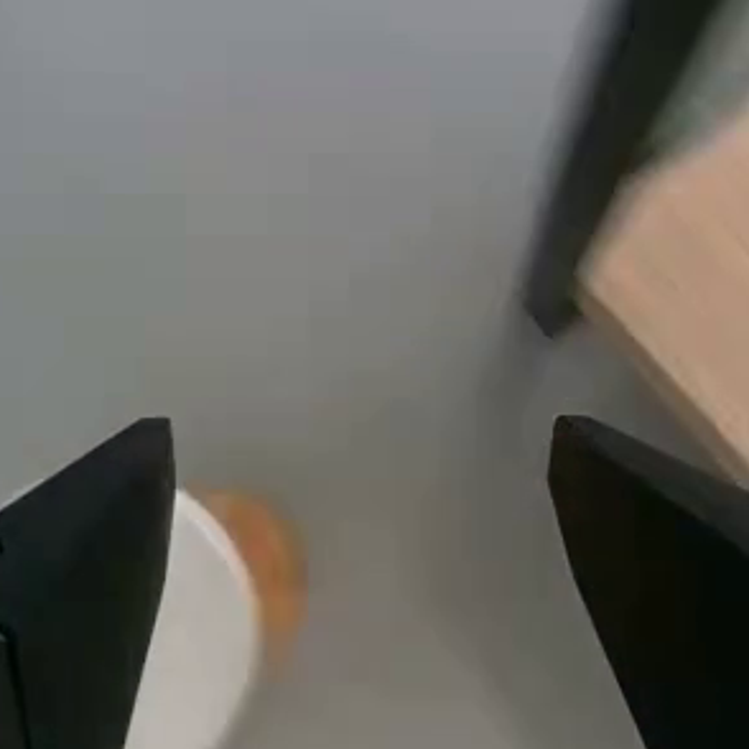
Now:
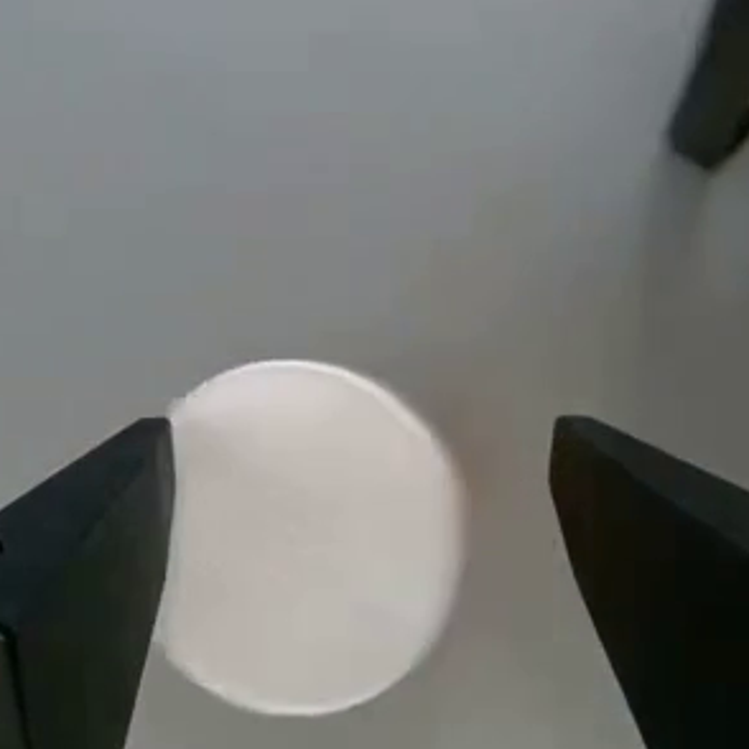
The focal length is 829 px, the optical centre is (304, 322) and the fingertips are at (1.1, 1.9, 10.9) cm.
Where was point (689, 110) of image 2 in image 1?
[532, 280]
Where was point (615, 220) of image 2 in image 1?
[460, 362]
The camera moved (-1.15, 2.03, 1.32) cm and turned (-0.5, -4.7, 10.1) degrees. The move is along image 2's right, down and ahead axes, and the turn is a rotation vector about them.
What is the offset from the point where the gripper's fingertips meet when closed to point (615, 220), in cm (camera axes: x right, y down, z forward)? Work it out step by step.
Same point in image 1: (460, 362)
Lens distortion: small
With the camera's turn undone = (460, 362) rotated by (0.5, 4.7, -10.1) degrees = (535, 321)
Shift in y = 321 − 220 = 101 px
Pixels from centre = 321 − 322 = -1 px
Depth = (focal length × move down − pixels from centre × move ahead) ÷ shift = (829 × 2.03 − (-1) × 1.32) ÷ 101 = (1682.87 − (-1.32)) ÷ 101 = 1684.19 ÷ 101 = 16.7 cm
Right of the camera = (x − centre x) × depth ÷ focal length = (615 − 304) × 16.7 ÷ 829 = 6.3 cm
Down from the camera = (y − centre y) × depth ÷ focal length = (220 − 322) × 16.7 ÷ 829 = -2.1 cm
From the fingertips = (right, down, depth) − fingertips = (6.3, -2.1, 16.7) − (1.1, 1.9, 10.9) = (5.2, -4.0, 5.8) cm
Between the fingers? no
